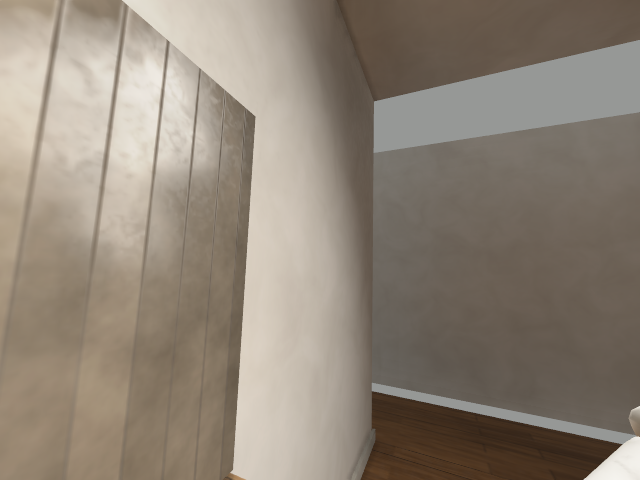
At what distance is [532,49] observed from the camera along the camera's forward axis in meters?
2.03

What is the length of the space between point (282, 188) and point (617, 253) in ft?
11.83

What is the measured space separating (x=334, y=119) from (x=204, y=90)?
1136 mm

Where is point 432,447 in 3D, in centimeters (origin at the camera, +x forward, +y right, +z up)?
(223.5, 94.9, -175.0)

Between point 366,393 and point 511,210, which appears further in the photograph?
point 511,210

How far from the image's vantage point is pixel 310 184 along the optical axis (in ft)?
4.26

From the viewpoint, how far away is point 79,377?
396mm

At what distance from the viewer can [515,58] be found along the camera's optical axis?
2115 mm

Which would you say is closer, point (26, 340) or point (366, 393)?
point (26, 340)

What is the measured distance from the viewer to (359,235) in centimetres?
209.7

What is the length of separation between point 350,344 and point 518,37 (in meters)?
2.52

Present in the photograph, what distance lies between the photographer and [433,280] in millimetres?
3368

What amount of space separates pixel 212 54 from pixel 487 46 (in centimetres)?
223.7

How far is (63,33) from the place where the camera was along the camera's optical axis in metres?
0.39

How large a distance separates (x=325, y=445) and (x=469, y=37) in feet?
9.30

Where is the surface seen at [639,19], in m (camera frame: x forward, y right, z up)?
(1.769, 2.133, 1.472)

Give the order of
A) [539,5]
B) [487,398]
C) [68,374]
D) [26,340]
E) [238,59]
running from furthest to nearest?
[487,398] > [539,5] > [238,59] > [68,374] > [26,340]

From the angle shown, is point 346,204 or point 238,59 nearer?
point 238,59

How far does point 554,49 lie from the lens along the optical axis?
202.1cm

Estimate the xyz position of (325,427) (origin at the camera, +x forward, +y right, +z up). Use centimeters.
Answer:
(140.7, 2.9, -99.6)

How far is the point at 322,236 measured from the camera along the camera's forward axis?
142.0 cm

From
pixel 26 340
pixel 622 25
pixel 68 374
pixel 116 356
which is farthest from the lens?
pixel 622 25

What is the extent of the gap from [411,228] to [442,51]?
2003mm
